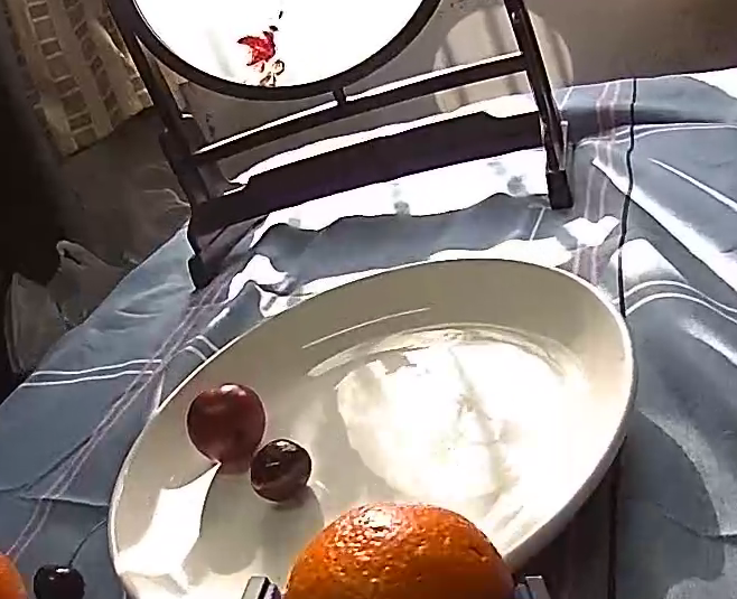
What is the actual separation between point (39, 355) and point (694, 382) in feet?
4.30

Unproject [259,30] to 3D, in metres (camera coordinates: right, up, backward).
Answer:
(-0.097, 0.242, -0.578)

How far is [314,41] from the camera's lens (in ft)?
1.90

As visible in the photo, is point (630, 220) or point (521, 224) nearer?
point (630, 220)

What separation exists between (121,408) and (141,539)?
0.19 m

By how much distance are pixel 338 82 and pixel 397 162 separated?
0.294 ft

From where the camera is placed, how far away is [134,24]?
0.58 metres

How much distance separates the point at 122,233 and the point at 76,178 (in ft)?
0.90

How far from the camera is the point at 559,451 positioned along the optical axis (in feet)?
0.86

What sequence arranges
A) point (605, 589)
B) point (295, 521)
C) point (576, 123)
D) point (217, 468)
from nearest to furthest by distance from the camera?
point (605, 589)
point (295, 521)
point (217, 468)
point (576, 123)

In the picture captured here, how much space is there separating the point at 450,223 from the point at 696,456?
33.8 centimetres

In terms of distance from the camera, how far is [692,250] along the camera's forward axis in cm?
38.9

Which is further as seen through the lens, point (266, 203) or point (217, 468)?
point (266, 203)

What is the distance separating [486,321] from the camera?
367mm

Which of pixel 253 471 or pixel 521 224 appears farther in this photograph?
pixel 521 224

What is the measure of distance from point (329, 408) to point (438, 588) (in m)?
0.26

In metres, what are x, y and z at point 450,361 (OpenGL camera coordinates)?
(0.043, -0.032, -0.357)

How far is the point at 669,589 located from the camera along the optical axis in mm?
194

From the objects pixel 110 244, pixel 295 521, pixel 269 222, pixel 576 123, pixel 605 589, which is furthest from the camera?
pixel 110 244

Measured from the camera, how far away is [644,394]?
293 mm

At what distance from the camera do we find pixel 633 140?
579 millimetres

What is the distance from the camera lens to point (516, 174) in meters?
0.60

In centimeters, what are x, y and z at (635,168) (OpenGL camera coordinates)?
(21.2, 11.2, -52.2)
